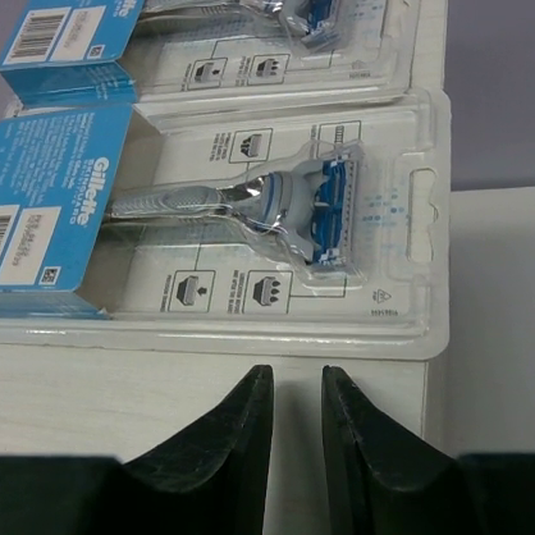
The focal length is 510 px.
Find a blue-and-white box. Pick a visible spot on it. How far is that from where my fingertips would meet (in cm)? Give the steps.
Where the fingertips would meet: at (288, 369), depth ≈ 14.9 cm
Blue-and-white box: at (17, 250), depth ≈ 17.4 cm
Ahead = object depth − fingertip depth = 17.4 − 14.9 = 2.5 cm
Right of the fingertips ≈ -9.5 cm
Down from the fingertips ≈ -3.8 cm
Total distance = √(ahead² + right² + down²) = √(2.5² + (-9.5)² + (-3.8)²) = 10.5 cm
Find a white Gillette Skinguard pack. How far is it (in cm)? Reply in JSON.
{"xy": [265, 231], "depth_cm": 16.0}
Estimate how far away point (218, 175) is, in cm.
18.5
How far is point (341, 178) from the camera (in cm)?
16.6
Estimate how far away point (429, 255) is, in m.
0.157
